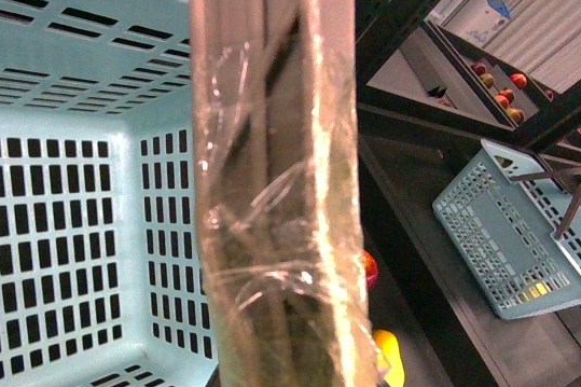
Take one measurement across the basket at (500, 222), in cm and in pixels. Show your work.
Physical size: about 36.5 cm
Edges: (476, 156), (567, 306)
Size in the image = sqrt((567 - 476)^2 + (306 - 156)^2) = 175 px
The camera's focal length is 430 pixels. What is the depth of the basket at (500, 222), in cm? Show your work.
Distance = focal length * physical size / size in the image = 430 * 36.5 / 175 = 89.7 cm
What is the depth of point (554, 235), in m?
0.864
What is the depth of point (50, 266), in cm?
32.0
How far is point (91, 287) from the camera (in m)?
0.344
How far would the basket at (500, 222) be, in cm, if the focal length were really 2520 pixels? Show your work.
Distance = focal length * physical size / size in the image = 2520 * 36.5 / 175 = 525.6 cm
